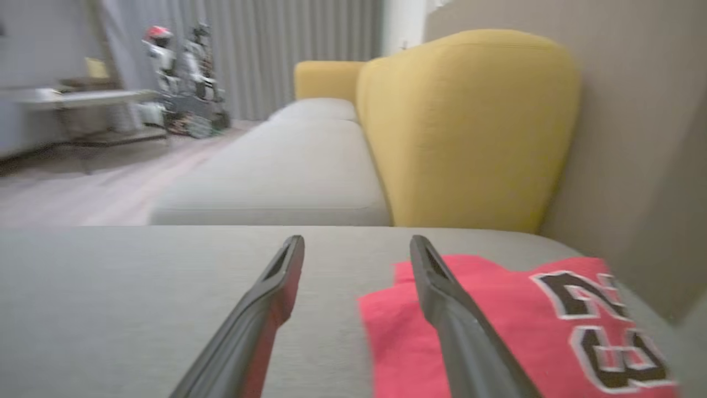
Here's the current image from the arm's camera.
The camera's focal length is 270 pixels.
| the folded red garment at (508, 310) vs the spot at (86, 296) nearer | The folded red garment at (508, 310) |
